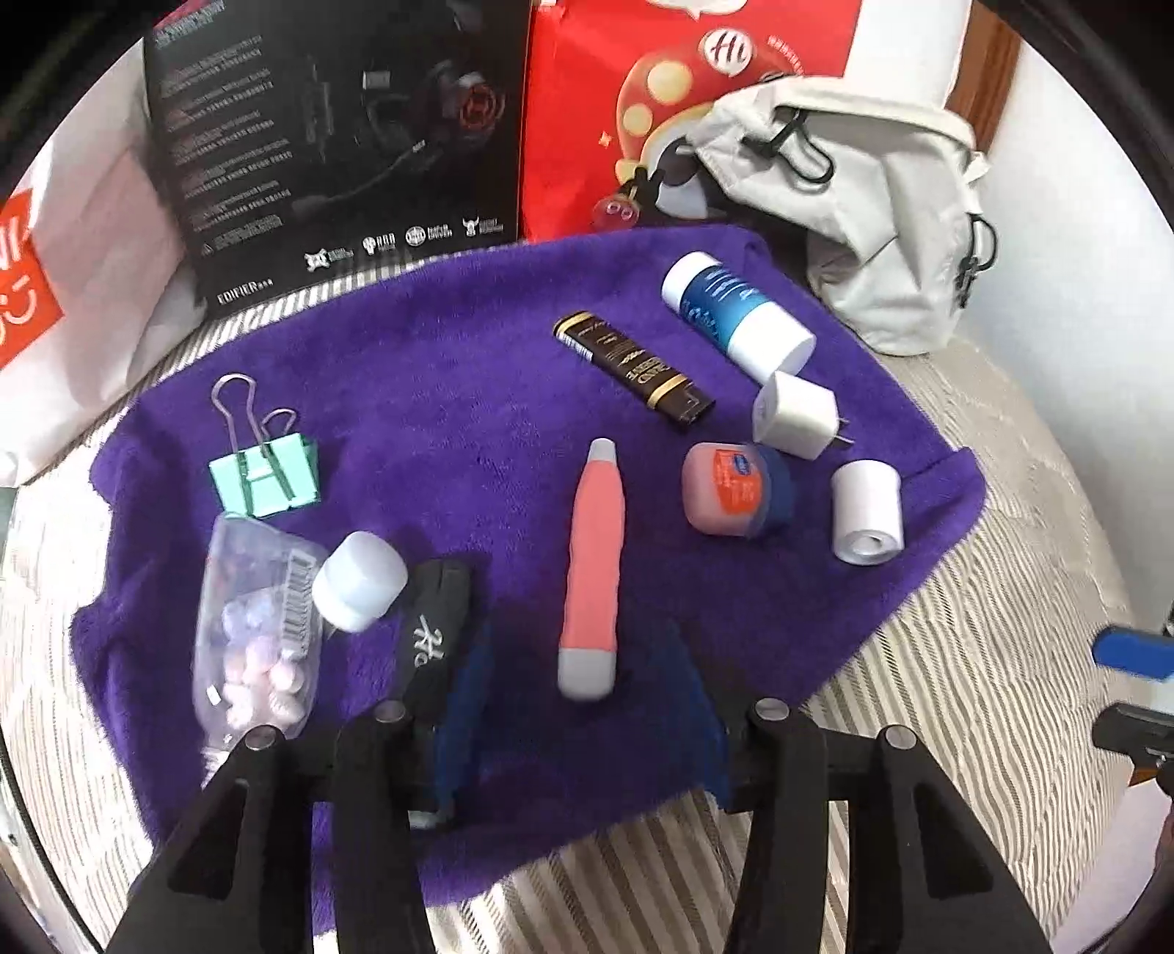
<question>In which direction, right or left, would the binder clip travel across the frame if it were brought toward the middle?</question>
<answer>Right.</answer>
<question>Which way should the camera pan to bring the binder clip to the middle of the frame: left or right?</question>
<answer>Left.</answer>
